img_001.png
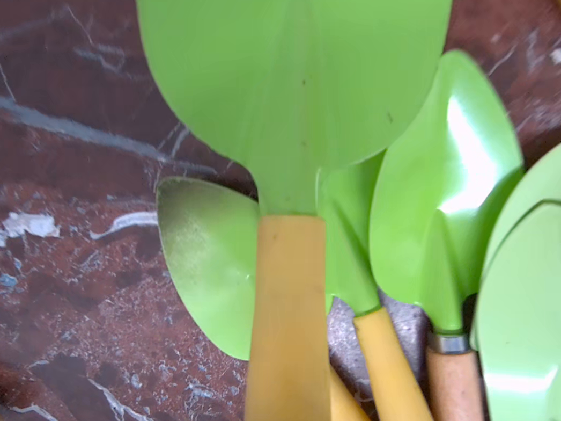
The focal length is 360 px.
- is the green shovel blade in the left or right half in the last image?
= right
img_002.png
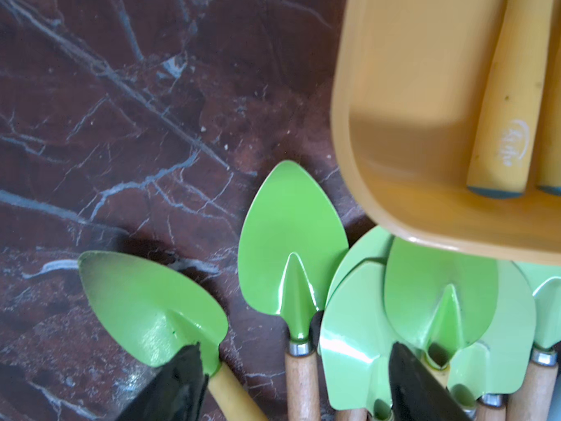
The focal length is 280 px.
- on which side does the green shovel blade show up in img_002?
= left
